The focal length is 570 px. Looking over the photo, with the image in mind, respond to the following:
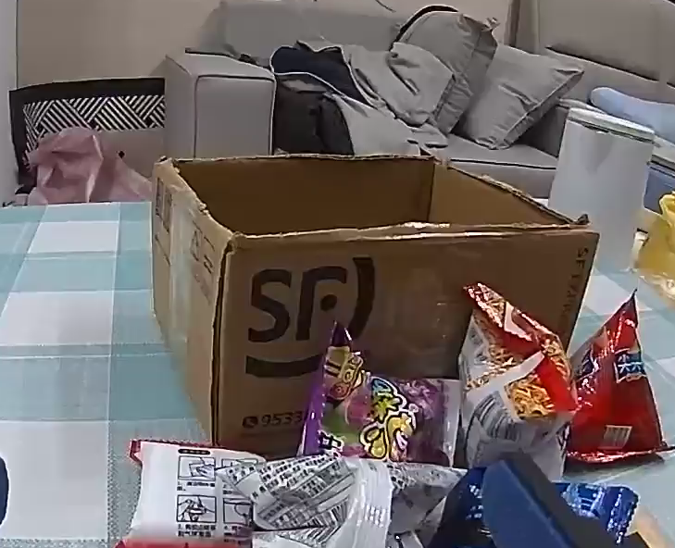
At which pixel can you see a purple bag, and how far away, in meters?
(376,419), 0.279 meters

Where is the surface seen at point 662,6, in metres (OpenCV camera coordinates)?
(2.285, -1.778, 3.110)

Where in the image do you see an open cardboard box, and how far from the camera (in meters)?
(353, 280), 0.289 meters

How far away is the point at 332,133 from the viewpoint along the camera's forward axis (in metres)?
1.903

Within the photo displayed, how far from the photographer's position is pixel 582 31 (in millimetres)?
3028

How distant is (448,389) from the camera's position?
33.0 centimetres

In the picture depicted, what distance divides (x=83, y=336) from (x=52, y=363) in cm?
4.3

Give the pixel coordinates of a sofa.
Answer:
[221, 110]

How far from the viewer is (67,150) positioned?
7.627 ft

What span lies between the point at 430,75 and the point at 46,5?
180.8cm

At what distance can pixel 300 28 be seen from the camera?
261.1cm

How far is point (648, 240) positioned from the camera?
3.515 feet

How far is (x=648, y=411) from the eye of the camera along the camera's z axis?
34.8cm

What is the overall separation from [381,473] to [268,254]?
4.53 inches

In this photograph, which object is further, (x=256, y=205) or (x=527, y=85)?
(x=527, y=85)

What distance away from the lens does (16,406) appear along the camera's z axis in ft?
1.033

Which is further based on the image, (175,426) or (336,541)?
(175,426)

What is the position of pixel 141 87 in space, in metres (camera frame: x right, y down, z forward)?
(-0.897, -0.886, 2.461)

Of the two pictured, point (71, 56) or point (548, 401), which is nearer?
point (548, 401)

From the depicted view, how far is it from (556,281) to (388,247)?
125 millimetres
